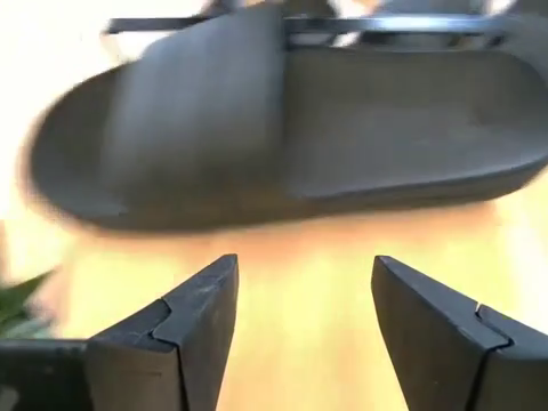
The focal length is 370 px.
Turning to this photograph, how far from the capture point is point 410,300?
0.080 meters

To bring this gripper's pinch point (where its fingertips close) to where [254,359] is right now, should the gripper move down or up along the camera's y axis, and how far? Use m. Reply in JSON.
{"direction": "down", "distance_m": 0.100}

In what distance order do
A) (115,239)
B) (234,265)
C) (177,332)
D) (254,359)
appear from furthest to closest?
(115,239), (254,359), (234,265), (177,332)

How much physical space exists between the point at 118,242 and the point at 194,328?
29.7 cm

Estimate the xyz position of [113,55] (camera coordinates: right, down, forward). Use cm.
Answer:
(-18.8, -17.6, 42.9)

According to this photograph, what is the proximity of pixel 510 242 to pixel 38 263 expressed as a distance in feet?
1.371

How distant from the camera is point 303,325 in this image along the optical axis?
0.974 feet

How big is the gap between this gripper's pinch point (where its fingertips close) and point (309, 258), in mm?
213

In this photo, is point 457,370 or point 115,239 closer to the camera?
point 457,370

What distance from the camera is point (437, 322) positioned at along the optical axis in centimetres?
6.9

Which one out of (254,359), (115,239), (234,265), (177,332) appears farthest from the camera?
(115,239)

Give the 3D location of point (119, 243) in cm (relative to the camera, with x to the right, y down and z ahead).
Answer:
(-14.0, 3.5, 33.1)

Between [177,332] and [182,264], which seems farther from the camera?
[182,264]

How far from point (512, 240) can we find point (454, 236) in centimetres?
4.8

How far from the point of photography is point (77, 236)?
1.103ft

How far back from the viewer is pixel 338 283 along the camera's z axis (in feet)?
1.017

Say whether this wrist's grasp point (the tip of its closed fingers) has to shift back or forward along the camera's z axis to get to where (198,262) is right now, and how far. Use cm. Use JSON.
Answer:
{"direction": "forward", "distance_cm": 21.3}

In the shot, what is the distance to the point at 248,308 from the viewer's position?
0.304 m

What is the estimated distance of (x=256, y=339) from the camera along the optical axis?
29.4cm

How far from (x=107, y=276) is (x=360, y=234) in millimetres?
225

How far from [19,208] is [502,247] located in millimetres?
445

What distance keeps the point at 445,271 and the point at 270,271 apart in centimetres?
14.8

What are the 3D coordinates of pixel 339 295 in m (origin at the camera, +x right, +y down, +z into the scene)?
(0.054, 0.074, 0.306)

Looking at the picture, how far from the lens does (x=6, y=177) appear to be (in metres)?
0.365

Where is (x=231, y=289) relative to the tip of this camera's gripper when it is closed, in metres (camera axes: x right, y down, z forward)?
(-0.019, 0.000, -0.019)

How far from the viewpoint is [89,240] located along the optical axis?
1.096 feet
